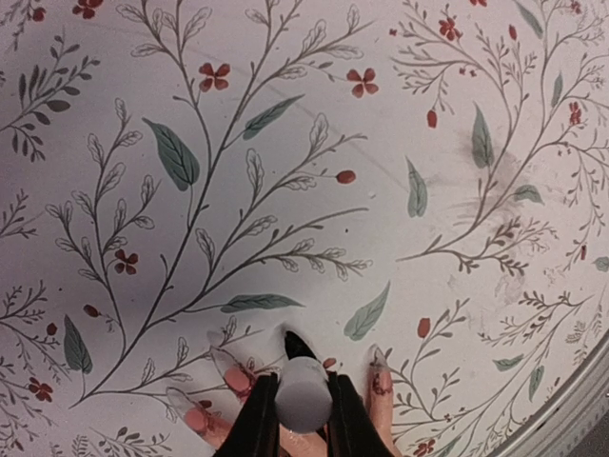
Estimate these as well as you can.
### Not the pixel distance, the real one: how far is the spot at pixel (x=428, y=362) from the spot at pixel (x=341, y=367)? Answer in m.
about 0.049 metres

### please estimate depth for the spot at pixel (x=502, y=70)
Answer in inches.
about 5.3 inches

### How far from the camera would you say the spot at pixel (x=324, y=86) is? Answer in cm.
about 12.6 centimetres

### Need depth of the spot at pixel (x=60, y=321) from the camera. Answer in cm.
about 12.5 centimetres

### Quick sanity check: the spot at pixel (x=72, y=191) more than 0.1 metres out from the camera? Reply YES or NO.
YES

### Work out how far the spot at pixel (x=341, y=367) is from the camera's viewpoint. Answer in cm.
about 14.6 centimetres

